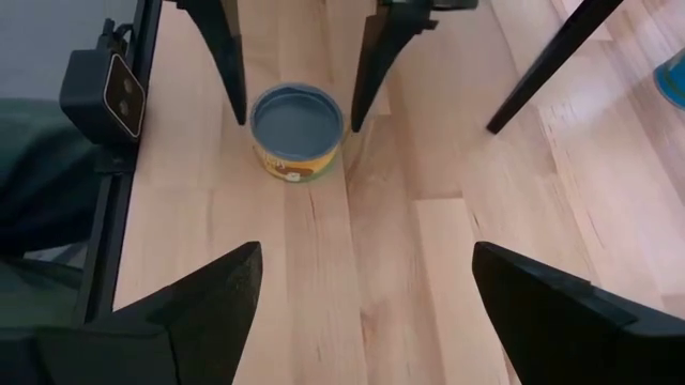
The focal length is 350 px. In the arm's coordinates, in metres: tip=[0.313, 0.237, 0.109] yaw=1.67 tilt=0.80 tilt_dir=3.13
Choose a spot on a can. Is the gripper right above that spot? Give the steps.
Can: at (295, 116)
Spot straight below the gripper: (332, 306)
Gap right in the picture ≈ -0.031 m
Gap up in the picture ≈ 0.123 m
Picture right, in the arm's axes = (cos(yaw), sin(yaw)) = (cos(1.67), sin(1.67)) = (-0.099, 0.995)
Picture up, in the arm's axes = (-sin(yaw), cos(yaw)) = (-0.995, -0.099)
Move = gap right × picture right + gap up × picture up = -0.031 × (-0.099, 0.995) + 0.123 × (-0.995, -0.099) = (-0.119, -0.043) m
New position = tip + move = (0.313, 0.237) + (-0.119, -0.043) = (0.194, 0.194) m
Distance to move = √((-0.119)² + (-0.043)²) = 0.127 m
Lined up (within 0.02 m)? 0.127 ≥ 0.02, so no
